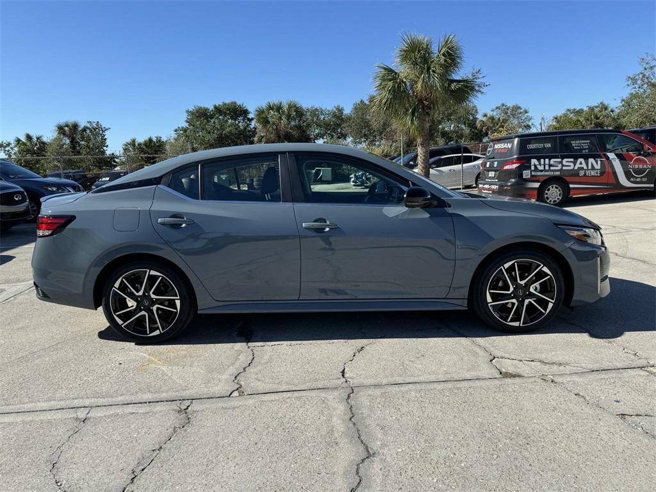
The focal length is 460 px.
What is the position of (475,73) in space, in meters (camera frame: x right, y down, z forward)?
(6.10, -7.11, 18.86)

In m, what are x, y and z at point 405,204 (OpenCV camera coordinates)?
(0.62, -0.33, 3.64)

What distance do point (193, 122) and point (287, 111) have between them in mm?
19106

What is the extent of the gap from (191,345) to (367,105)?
40115 millimetres

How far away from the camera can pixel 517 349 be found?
3.55 meters

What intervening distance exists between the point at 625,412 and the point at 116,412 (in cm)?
305

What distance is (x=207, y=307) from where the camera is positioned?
3736 mm

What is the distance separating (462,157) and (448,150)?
107 cm

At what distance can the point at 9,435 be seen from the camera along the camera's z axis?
2.62 meters

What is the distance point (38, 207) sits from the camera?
12.1 meters

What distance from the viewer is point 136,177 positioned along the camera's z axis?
382 cm

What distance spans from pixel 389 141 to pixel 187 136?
743 inches

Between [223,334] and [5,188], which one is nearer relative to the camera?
[223,334]

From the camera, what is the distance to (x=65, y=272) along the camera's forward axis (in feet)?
12.1

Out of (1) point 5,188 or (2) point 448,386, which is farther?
(1) point 5,188

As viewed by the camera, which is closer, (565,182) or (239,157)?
(239,157)

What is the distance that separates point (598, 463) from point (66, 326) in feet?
14.3

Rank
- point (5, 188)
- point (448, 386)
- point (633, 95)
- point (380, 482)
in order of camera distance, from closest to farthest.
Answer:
point (380, 482), point (448, 386), point (5, 188), point (633, 95)

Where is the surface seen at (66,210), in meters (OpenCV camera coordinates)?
(-2.12, -0.29, 3.70)

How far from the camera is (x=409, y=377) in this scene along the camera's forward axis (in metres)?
3.15

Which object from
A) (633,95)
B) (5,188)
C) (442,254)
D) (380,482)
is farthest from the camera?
(633,95)

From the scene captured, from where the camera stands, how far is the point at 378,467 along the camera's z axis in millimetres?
2254

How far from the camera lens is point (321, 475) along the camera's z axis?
7.26ft
